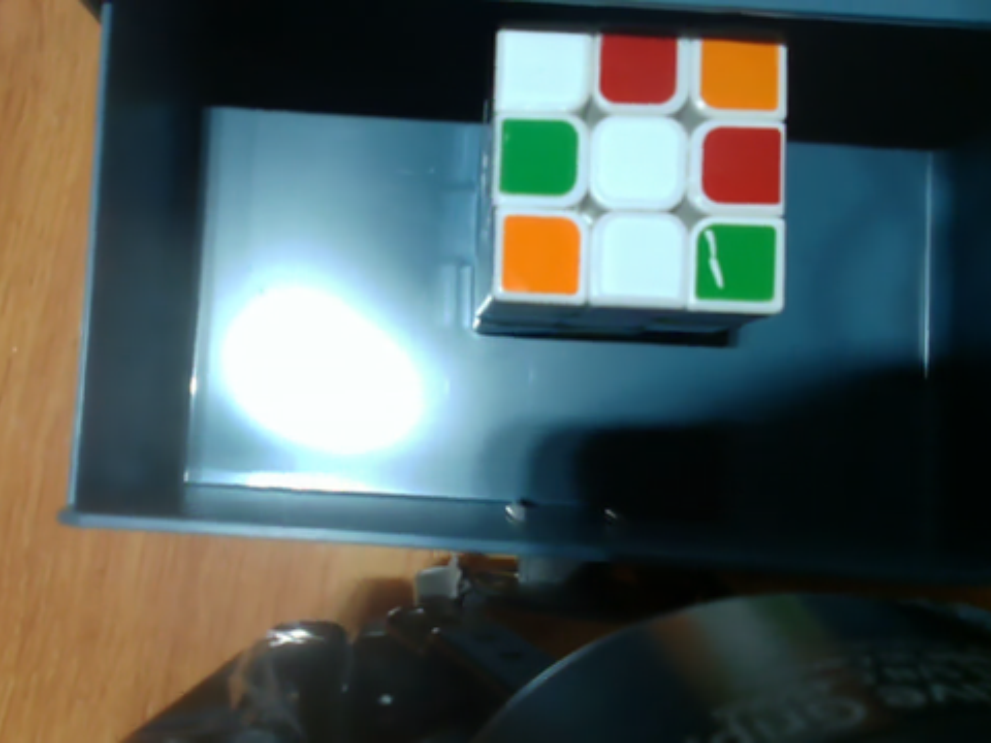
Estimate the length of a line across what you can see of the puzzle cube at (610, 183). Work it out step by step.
Real size: about 6.0 cm
Endpoints: (488, 178), (785, 192)
Apparent size = sqrt((785 - 488)^2 + (192 - 178)^2) = 297 px
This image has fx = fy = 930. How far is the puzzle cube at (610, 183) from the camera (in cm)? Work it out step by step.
Depth = focal length * real size / apparent size = 930 * 6.0 / 297 = 18.8 cm
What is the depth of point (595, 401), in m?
0.24
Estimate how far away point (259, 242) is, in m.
0.24
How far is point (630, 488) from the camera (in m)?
0.24
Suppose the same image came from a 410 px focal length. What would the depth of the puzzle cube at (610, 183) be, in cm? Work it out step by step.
Depth = focal length * real size / apparent size = 410 * 6.0 / 297 = 8.3 cm
